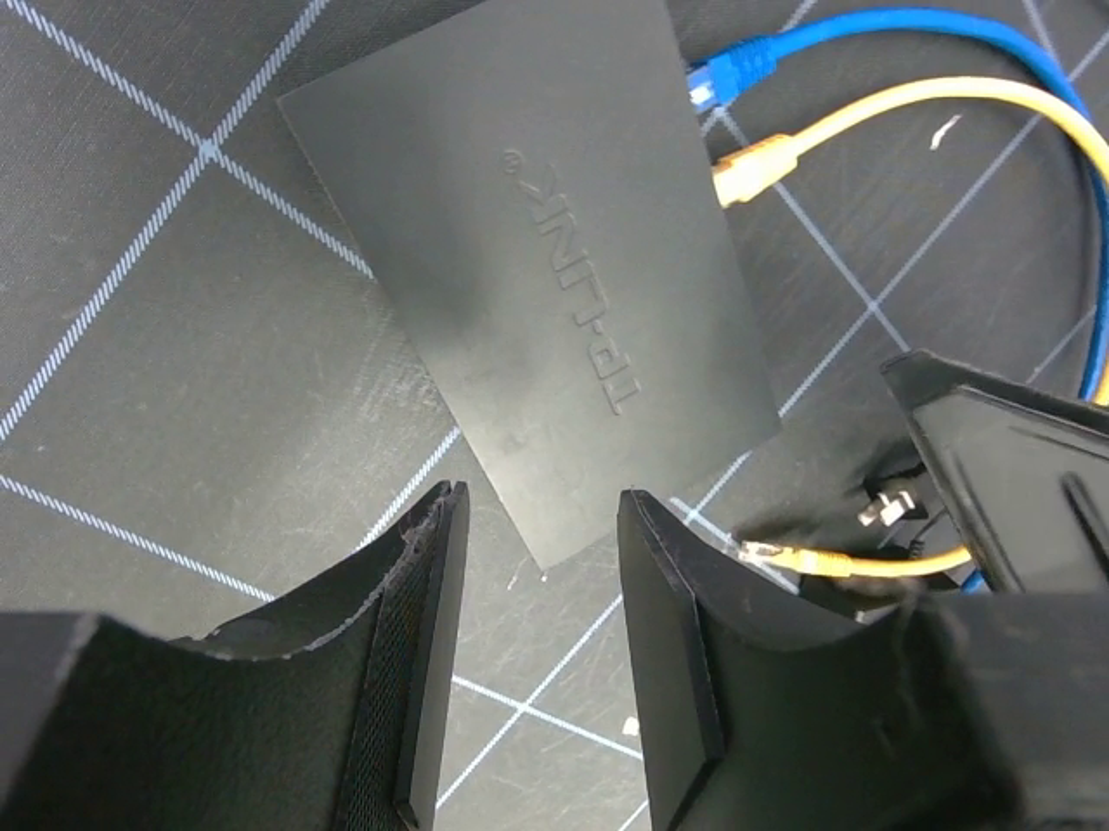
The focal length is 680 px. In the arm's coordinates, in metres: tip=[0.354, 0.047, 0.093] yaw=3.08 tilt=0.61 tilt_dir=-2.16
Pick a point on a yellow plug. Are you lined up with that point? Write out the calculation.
Yellow plug: pixel (759, 165)
Where the gripper would land if it went straight down: (478, 416)
Error right in the image ≈ 0.092 m
Error up in the image ≈ 0.070 m
Image right, in the arm's axes = (cos(yaw), sin(yaw)) = (cos(3.08), sin(3.08)) = (-0.998, 0.062)
Image up, in the arm's axes = (-sin(yaw), cos(yaw)) = (-0.062, -0.998)
Move = error right × image right + error up × image up = 0.092 × (-0.998, 0.062) + 0.070 × (-0.062, -0.998) = (-0.096, -0.064) m
New position = tip + move = (0.354, 0.047) + (-0.096, -0.064) = (0.258, -0.017) m
Distance to move = √((-0.096)² + (-0.064)²) = 0.115 m
Lined up (within 0.02 m)? 0.115 ≥ 0.02, so no
